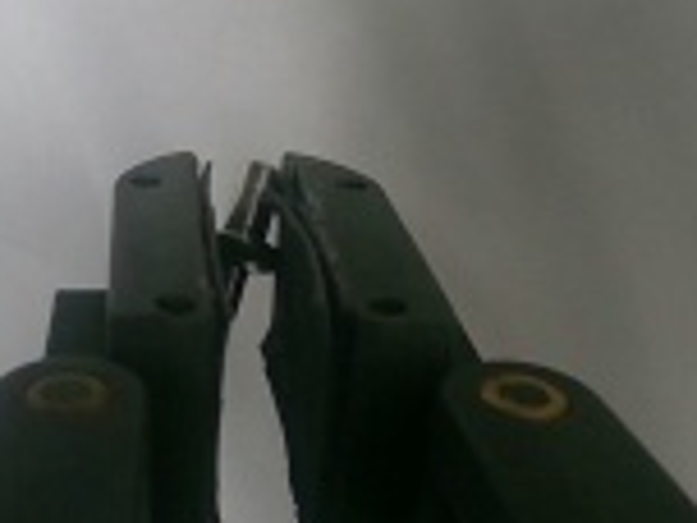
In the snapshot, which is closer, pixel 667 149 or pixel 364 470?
pixel 364 470

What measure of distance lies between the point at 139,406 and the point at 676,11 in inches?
3.88

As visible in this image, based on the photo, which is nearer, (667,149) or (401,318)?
(401,318)

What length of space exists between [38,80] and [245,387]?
4.8 cm

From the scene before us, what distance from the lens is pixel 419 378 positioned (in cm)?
7.8

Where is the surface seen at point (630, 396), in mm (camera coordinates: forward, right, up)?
(148, 38, -19)

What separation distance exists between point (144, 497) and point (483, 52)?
0.087m

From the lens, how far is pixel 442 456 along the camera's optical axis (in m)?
0.074

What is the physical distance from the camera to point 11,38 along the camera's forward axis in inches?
4.72

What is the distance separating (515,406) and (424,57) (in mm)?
68

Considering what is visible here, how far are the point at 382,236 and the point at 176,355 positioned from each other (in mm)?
22

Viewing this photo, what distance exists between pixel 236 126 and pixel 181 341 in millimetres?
58

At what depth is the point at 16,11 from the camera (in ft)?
0.391

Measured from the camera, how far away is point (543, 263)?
0.464ft

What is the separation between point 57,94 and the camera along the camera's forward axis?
0.122 meters

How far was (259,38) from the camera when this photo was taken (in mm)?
127

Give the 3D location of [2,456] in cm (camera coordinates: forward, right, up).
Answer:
(6.2, -2.2, -1.3)

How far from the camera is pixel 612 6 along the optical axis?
13.6cm

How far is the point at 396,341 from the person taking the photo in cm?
7.7

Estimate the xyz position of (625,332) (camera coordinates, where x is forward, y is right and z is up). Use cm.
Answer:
(14.6, 3.7, -1.0)
